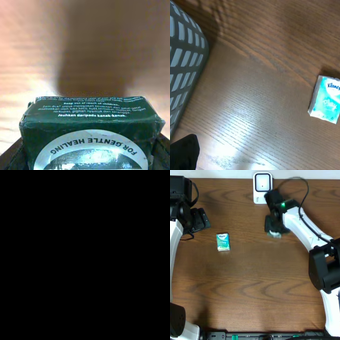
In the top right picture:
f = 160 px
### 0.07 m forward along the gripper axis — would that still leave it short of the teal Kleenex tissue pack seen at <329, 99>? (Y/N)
Y

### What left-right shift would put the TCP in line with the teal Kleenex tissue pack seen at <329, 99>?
Measured sideways from the fingers, the position of the teal Kleenex tissue pack seen at <329, 99> is 0.098 m to the right.

